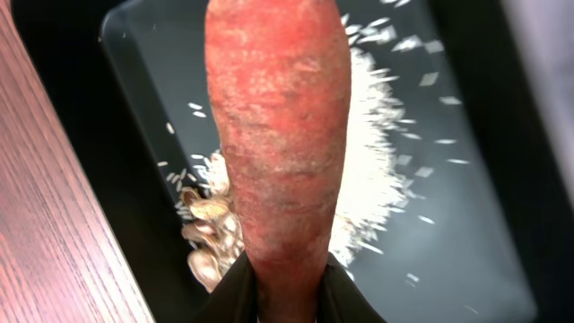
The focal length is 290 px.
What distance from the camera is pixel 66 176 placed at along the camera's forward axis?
175 mm

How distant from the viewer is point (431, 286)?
0.525 feet

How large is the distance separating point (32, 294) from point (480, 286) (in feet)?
0.891

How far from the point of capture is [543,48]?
0.464 feet

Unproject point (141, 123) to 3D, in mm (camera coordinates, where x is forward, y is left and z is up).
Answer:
(165, 84, 22)

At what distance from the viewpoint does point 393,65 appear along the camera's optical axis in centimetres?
14.9

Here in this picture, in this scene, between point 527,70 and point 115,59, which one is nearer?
point 527,70

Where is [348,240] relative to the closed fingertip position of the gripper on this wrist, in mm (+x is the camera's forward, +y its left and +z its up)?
(65, -34, -9)

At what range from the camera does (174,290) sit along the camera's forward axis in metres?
0.164

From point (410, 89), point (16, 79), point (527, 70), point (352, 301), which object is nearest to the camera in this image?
point (352, 301)

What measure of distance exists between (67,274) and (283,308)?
0.178 m

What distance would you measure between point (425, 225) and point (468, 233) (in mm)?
23

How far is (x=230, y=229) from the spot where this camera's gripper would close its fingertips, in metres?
0.072

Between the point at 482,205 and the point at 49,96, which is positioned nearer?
the point at 49,96

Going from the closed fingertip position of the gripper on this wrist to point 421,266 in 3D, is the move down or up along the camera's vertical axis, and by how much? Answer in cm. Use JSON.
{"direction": "down", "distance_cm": 2.3}

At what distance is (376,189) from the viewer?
0.156 metres

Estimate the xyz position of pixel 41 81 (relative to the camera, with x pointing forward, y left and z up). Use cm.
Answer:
(12.5, 10.7, 3.5)

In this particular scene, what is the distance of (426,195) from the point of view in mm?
155

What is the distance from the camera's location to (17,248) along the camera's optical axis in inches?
7.19

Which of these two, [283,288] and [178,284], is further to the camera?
[178,284]

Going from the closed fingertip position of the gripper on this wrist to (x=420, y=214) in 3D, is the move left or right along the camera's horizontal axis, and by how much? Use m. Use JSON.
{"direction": "right", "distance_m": 0.072}

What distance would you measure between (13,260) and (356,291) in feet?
0.740

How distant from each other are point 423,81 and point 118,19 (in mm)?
166

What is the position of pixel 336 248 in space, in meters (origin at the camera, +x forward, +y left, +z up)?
(0.162, -0.027, -0.047)

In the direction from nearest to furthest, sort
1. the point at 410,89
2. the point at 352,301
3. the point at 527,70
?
the point at 352,301, the point at 527,70, the point at 410,89

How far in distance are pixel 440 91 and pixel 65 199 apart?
8.83 inches

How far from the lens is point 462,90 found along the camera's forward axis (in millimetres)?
146
